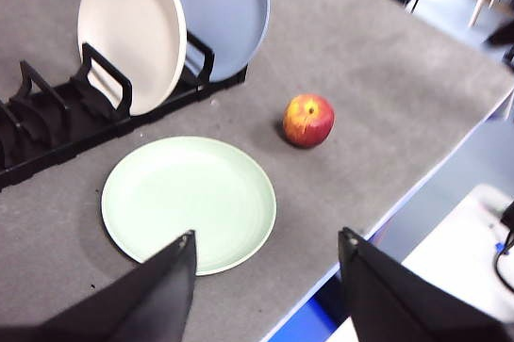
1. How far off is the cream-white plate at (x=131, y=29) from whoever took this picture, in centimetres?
58.6 centimetres.
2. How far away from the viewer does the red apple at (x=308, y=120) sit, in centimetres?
59.5 centimetres or so.
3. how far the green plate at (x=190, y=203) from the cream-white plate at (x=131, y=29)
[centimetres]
Just about 25.6 centimetres.
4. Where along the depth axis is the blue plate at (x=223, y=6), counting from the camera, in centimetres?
Depth: 65.9 centimetres.
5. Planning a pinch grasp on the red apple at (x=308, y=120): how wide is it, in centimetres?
Around 7.3 centimetres across.
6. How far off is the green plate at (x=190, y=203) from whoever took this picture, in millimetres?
522 millimetres from the camera.
